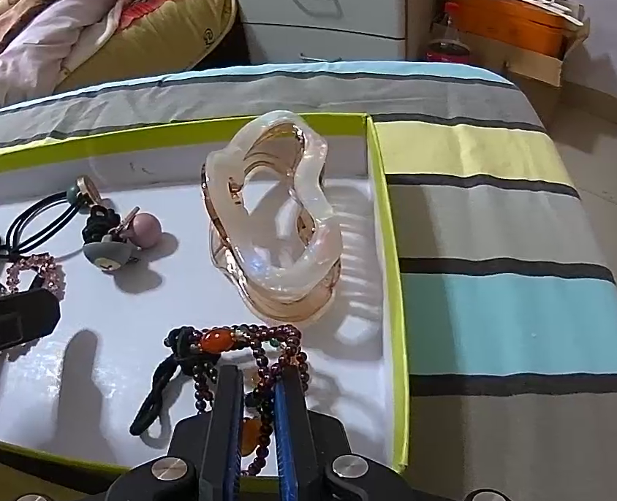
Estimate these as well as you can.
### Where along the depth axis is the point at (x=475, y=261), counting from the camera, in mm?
Approximately 178 mm

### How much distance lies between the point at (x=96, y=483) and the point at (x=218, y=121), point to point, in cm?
Approximately 16.1 cm

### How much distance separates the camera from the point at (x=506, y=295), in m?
Approximately 0.166 m

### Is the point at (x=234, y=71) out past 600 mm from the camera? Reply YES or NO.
NO

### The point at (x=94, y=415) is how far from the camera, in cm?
Approximately 14.3 cm

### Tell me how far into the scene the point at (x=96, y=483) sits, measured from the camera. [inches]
Approximately 5.0 in

